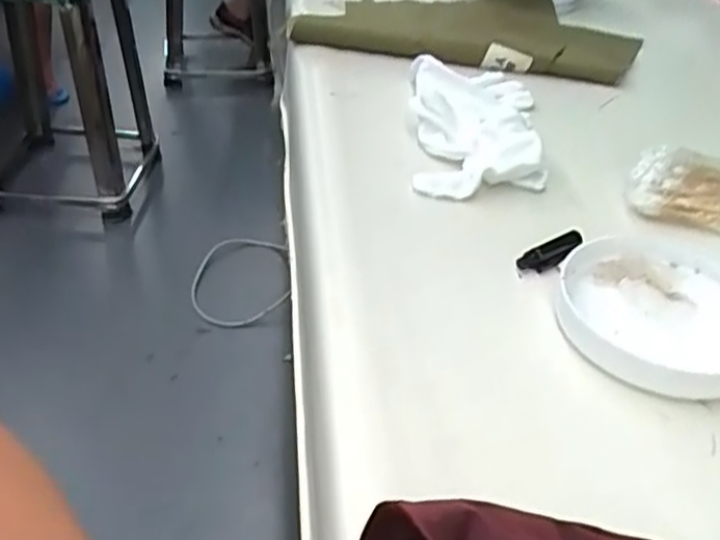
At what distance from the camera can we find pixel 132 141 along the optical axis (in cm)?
198.8

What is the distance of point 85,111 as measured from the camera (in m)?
1.962

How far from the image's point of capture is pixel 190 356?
143.0 cm

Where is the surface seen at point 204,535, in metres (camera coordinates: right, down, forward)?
(-0.243, 0.413, 1.142)

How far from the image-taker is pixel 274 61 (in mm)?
1828

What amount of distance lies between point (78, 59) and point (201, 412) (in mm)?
962

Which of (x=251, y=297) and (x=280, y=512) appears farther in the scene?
(x=251, y=297)

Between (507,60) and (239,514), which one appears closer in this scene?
(507,60)

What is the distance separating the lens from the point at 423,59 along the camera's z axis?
23.43 inches

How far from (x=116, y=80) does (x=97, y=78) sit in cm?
26.0

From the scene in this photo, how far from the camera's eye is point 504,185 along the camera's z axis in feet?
1.650

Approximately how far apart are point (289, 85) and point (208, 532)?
0.752 meters

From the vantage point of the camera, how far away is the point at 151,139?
1954 mm

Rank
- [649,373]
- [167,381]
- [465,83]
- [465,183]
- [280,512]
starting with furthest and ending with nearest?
1. [167,381]
2. [280,512]
3. [465,83]
4. [465,183]
5. [649,373]

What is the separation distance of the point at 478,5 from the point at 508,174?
378 mm

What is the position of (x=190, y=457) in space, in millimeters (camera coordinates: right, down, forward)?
(-302, 334, 1305)

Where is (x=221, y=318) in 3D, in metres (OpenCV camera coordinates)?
(-0.279, 0.097, 1.479)

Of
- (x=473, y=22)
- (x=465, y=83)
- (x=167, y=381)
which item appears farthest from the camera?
(x=167, y=381)

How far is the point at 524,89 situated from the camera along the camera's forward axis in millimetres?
616

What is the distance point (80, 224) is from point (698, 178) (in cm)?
153.7

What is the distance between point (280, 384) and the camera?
4.371 ft

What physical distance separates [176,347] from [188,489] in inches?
13.54

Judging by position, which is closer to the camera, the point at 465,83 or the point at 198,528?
the point at 465,83
